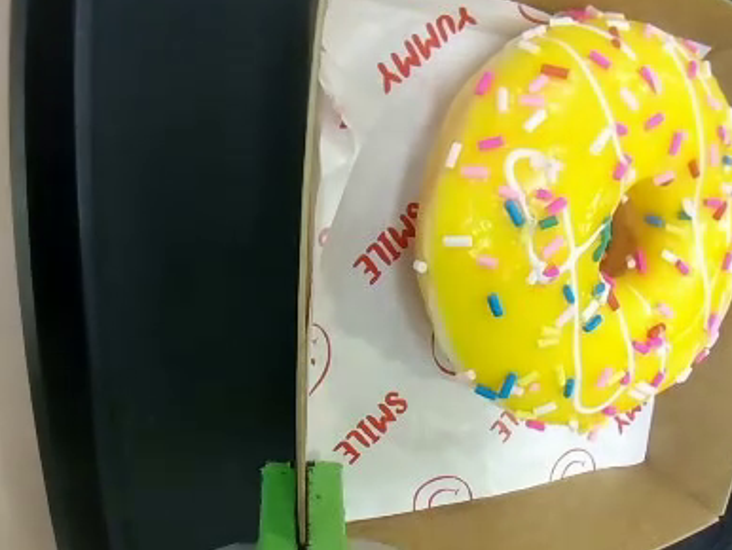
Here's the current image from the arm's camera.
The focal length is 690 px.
pixel x=410, y=241 depth from viewpoint: 14 cm.
estimated depth of pixel x=118, y=444: 19 cm.
camera depth of pixel x=592, y=40: 12 cm.
camera range to pixel x=698, y=454: 17 cm.
